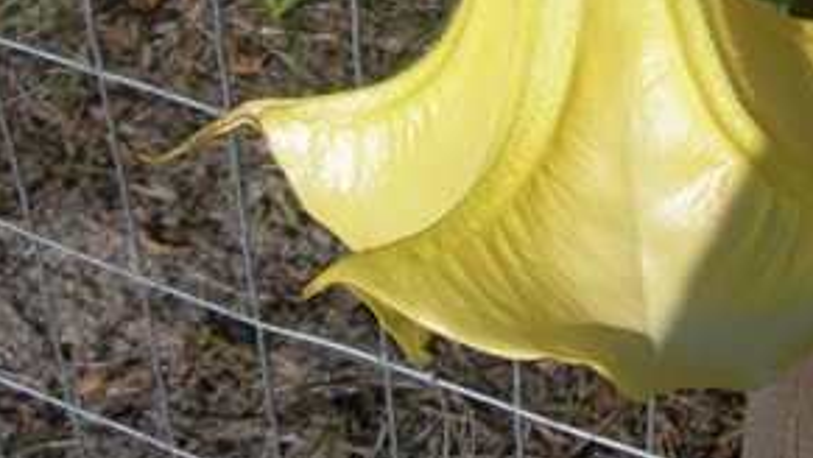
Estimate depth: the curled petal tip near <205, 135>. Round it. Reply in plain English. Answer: I'd estimate 60 centimetres.
